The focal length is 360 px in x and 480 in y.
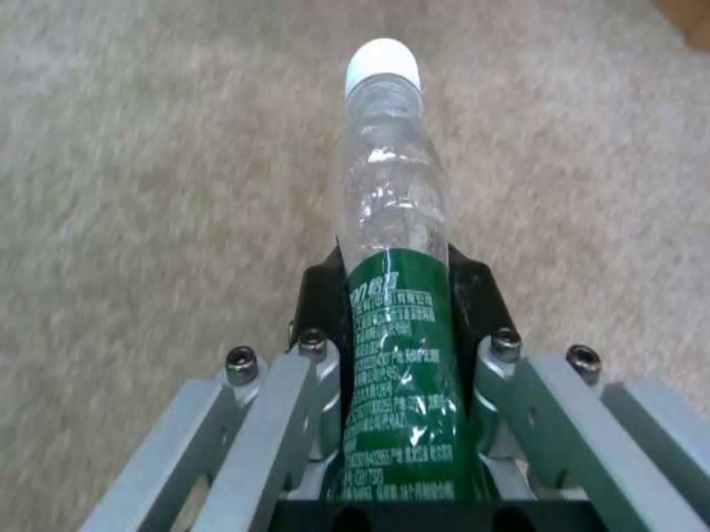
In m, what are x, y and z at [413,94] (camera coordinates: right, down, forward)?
(0.022, -0.051, 0.139)

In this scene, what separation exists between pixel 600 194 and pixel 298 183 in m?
0.204

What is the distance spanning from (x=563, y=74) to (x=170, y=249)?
328 mm

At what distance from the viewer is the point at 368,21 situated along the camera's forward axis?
28.3cm

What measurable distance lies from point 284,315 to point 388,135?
72 millimetres

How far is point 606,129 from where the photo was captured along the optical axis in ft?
0.930

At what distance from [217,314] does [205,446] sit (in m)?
0.086

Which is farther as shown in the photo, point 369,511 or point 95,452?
point 95,452

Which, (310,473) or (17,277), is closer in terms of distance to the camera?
(310,473)

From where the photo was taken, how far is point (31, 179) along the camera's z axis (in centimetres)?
15.8

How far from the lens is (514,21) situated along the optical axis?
339mm

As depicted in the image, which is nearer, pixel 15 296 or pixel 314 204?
pixel 15 296

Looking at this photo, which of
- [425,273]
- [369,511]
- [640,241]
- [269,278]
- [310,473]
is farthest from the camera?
[640,241]

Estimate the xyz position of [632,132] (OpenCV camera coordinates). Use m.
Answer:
(0.225, -0.083, 0.289)

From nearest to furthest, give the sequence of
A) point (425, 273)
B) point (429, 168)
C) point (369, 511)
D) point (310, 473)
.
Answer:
point (369, 511) < point (310, 473) < point (425, 273) < point (429, 168)

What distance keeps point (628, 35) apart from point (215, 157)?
1.434 ft

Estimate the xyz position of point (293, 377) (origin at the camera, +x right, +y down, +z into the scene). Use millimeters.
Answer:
(-13, 17, 73)

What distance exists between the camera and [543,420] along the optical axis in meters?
0.069

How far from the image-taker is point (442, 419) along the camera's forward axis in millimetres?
85

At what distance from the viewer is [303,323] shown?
9.3 cm

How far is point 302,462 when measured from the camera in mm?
72

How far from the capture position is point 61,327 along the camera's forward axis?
133mm
